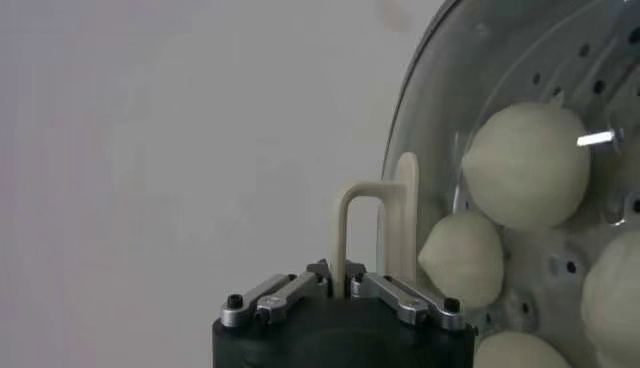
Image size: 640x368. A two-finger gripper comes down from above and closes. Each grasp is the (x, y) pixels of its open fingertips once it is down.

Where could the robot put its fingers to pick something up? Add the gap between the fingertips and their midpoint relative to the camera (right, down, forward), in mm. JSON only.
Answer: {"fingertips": [[503, 235], [527, 90]], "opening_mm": 88, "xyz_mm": [116, -12, 197]}

